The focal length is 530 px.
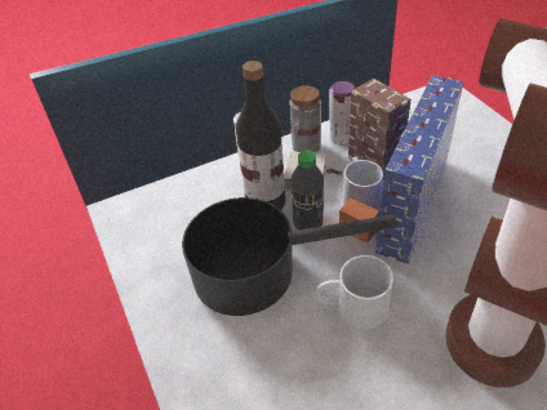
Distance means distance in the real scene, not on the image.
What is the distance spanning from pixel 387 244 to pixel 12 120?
214.2cm

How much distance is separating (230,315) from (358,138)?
1.382 feet

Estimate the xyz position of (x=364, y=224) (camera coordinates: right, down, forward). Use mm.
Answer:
(143, 31, 828)

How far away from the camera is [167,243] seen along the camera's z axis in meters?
0.983

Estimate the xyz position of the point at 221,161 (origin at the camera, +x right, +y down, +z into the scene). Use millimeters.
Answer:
(-105, -91, 1124)

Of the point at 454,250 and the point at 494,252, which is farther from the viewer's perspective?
the point at 454,250

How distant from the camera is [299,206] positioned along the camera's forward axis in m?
0.932

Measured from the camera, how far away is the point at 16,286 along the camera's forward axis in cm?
187.5

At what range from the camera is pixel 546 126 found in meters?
0.418

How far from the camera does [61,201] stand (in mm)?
2134

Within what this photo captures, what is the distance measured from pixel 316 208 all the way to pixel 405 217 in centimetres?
16.7

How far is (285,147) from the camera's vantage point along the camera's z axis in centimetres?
114.3

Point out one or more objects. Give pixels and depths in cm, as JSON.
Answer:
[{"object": "box", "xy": [377, 121], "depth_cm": 97.0}, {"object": "can", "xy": [339, 112], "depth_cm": 107.1}, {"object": "bottle", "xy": [259, 142], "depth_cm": 88.1}]

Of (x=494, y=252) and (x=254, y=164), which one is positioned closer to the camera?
(x=494, y=252)

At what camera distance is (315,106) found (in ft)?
3.388

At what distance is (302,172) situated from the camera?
2.908 feet

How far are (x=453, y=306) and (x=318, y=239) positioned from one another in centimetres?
24.5
